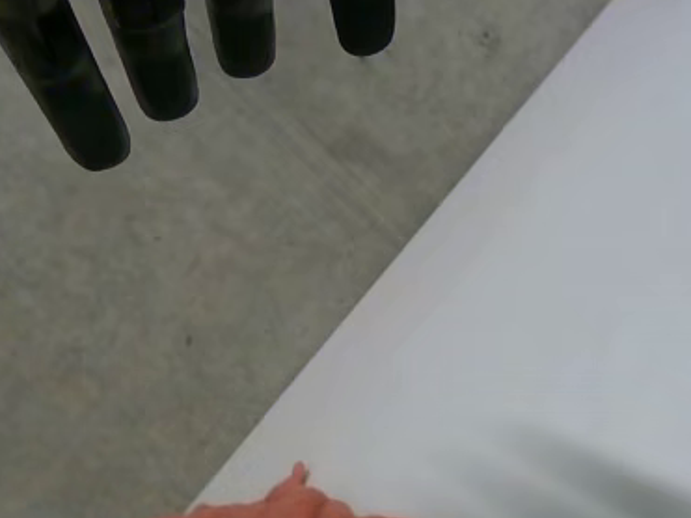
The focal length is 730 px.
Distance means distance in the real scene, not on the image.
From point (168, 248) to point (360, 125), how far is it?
0.709 feet

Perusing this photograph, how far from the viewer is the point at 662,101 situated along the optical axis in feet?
1.62

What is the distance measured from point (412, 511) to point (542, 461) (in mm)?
85

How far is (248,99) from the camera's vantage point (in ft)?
2.26

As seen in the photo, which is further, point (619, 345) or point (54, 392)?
point (54, 392)

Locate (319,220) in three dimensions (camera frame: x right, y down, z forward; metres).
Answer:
(-0.024, -0.035, 0.711)

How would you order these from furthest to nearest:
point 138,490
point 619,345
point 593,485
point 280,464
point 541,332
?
point 138,490
point 280,464
point 541,332
point 619,345
point 593,485

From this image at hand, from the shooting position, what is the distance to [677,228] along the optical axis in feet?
1.22

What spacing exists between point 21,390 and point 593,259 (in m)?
0.49

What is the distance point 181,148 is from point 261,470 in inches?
11.54

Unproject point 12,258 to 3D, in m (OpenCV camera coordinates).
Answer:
(-0.280, 0.001, 0.633)

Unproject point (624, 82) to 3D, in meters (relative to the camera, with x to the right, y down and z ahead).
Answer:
(0.220, -0.138, 0.579)

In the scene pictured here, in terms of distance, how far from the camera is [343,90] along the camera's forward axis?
0.71m

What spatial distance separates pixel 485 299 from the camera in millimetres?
488

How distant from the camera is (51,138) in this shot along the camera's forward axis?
64.1 cm

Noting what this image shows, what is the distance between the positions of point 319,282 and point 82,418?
0.25 metres

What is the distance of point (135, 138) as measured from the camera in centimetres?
65.9

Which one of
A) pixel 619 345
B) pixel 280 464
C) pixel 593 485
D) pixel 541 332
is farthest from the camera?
pixel 280 464

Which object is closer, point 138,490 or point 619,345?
point 619,345

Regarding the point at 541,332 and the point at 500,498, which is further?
the point at 541,332

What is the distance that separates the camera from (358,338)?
2.106ft

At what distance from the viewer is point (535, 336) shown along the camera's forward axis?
0.40 m

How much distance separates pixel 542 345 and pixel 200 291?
1.237ft
